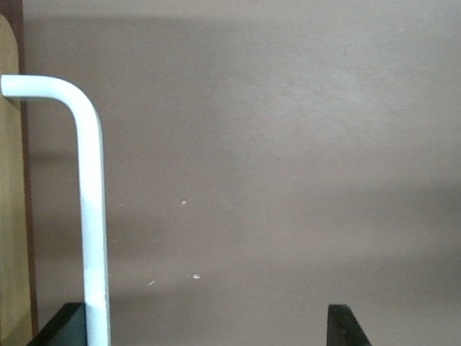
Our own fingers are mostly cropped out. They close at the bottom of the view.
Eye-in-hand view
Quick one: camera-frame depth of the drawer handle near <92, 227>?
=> Approx. 13.5 centimetres.
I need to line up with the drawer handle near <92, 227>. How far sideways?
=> 3.7 centimetres to the left.
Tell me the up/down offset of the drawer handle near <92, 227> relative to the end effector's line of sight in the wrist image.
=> 4.9 centimetres up.
